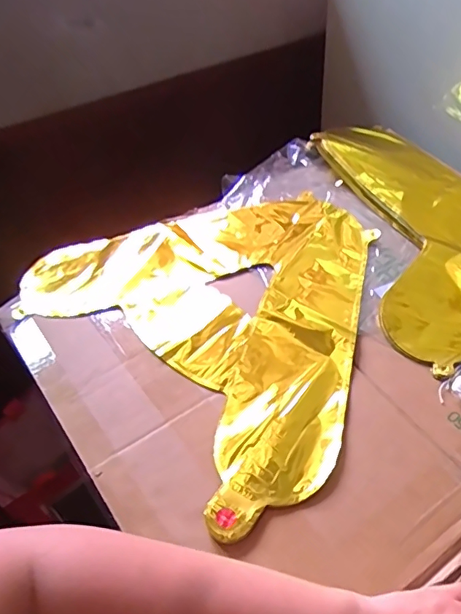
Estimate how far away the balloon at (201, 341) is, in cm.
53.4
